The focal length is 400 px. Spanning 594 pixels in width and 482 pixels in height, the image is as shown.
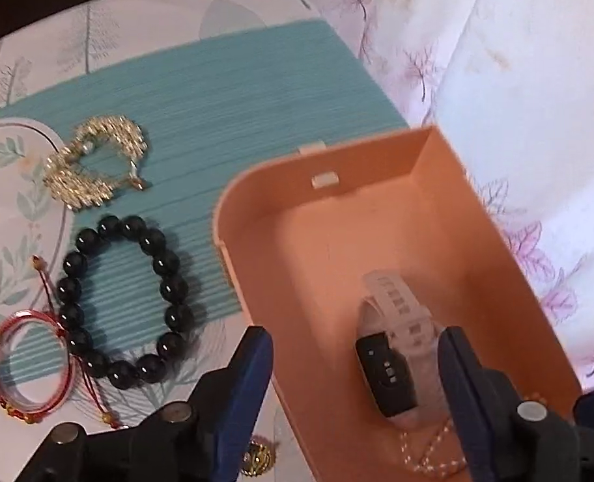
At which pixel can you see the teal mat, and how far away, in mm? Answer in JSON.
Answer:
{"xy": [250, 90], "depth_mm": 280}

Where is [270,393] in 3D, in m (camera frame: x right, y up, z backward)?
(-0.015, -0.075, -0.190)

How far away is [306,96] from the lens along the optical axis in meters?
0.281

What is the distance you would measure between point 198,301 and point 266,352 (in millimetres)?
102

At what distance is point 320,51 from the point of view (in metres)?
0.308

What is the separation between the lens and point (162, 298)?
207 mm

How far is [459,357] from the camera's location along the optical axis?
3.82 inches

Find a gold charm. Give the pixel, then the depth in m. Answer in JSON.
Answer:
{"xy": [258, 458], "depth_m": 0.172}

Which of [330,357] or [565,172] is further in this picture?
[565,172]

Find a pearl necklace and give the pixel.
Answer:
[432,451]

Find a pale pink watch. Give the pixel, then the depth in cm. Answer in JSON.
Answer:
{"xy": [393, 337], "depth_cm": 14.9}

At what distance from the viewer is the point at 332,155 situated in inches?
7.94

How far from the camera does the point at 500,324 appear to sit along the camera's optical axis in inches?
7.88

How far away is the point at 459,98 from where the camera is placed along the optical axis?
34.0 centimetres

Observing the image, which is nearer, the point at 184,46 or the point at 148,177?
the point at 148,177

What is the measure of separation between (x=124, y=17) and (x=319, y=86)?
0.713 feet

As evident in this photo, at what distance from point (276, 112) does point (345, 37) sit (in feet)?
1.325

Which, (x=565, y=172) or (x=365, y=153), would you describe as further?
(x=565, y=172)

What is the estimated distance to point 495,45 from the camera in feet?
0.882

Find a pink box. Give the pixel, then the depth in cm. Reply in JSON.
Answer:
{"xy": [341, 220], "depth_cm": 23.2}

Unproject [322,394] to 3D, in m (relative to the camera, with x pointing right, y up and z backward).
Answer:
(0.011, -0.075, -0.187)

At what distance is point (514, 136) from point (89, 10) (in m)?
0.442

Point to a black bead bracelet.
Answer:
(126, 298)
